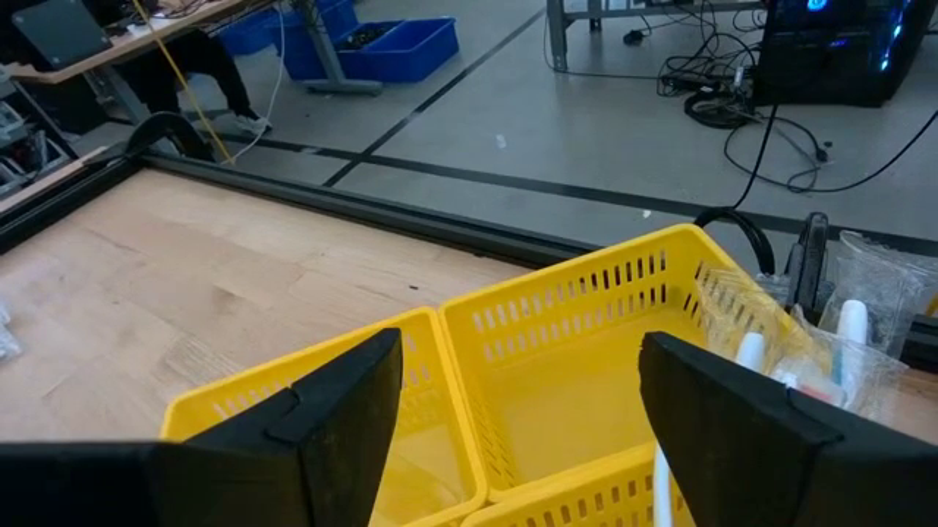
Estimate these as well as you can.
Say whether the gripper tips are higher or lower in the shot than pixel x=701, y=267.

In the shot, the gripper tips appear lower than pixel x=701, y=267.

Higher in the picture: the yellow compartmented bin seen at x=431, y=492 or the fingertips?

In the picture, the fingertips appear higher than the yellow compartmented bin seen at x=431, y=492.

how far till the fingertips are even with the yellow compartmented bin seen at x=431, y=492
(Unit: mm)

Roughly 95 mm.

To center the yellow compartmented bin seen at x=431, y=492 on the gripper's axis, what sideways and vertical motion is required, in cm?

You'd move 3.2 cm left and 14.4 cm down.

